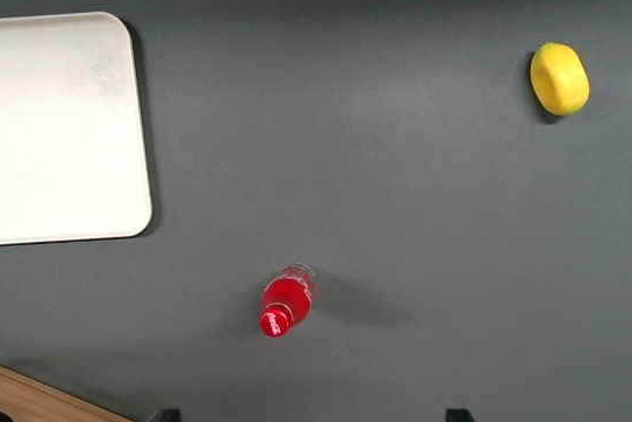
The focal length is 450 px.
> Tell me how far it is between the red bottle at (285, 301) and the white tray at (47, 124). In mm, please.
395 mm
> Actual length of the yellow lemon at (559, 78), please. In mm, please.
85 mm
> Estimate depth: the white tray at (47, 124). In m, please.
0.553 m
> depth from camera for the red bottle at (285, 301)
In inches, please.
17.0 in
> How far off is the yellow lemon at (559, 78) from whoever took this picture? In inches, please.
19.4 in
